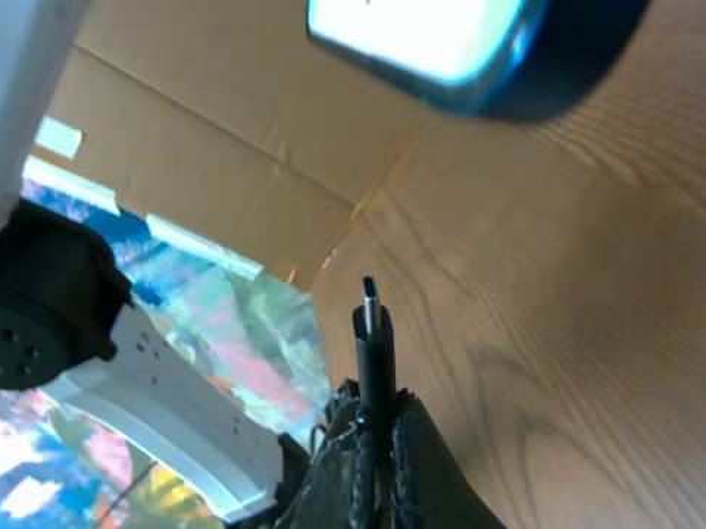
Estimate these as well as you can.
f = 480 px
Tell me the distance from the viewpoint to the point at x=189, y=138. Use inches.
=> Roughly 34.3 in from the viewpoint.
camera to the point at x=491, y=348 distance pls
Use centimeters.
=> I'd estimate 47.4 cm.
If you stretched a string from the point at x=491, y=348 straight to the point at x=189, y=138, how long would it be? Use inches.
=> approx 26.3 in
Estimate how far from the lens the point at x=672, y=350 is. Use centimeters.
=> Roughly 32.2 cm.
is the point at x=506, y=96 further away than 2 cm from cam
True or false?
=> true
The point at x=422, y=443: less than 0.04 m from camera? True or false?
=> false
